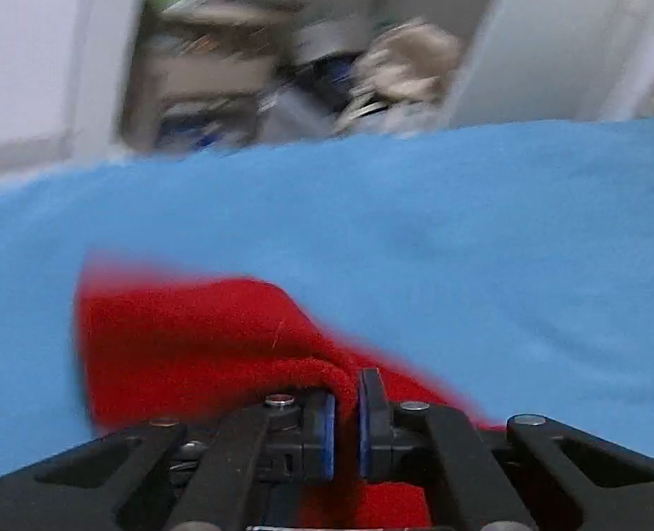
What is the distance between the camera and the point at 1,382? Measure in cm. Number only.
16.4

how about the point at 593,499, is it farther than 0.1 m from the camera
No.

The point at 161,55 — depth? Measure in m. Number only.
0.697

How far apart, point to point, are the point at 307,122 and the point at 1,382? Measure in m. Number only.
0.769

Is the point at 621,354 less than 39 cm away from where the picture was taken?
Yes.

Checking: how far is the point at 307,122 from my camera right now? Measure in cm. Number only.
87.2

